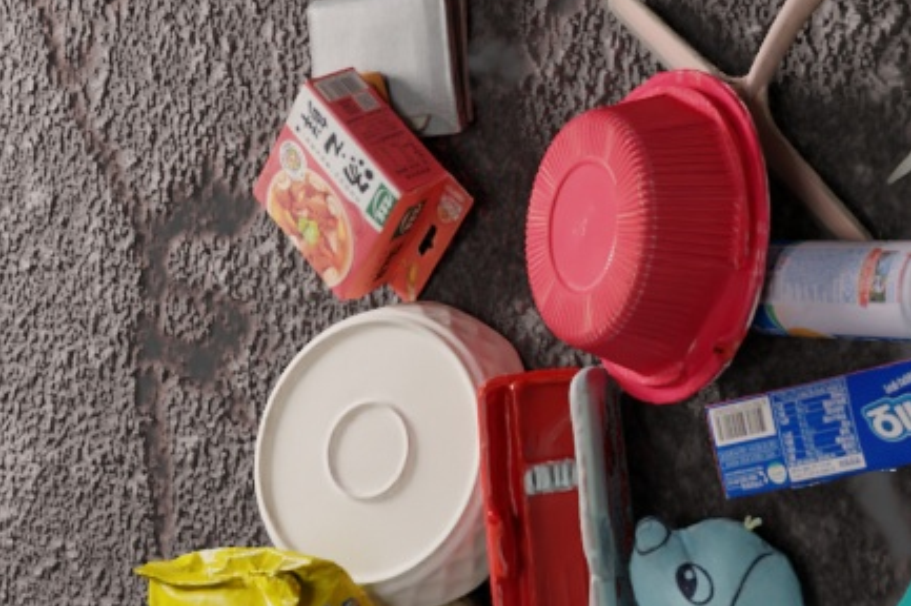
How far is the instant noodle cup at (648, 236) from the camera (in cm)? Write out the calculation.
Endpoints: (661, 71), (661, 403)
True size: about 18.8 cm
Apparent size = 403 - 71 = 332 px
Focal length: about 1930 px
Depth = focal length * true size / apparent size = 1930 * 18.8 / 332 = 109.3 cm
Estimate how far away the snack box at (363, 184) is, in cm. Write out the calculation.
Endpoints: (293, 101), (432, 273)
True size: about 14.4 cm
Apparent size = sqrt((432 - 293)^2 + (273 - 101)^2) = 221 px
Depth = focal length * true size / apparent size = 1930 * 14.4 / 221 = 125.8 cm
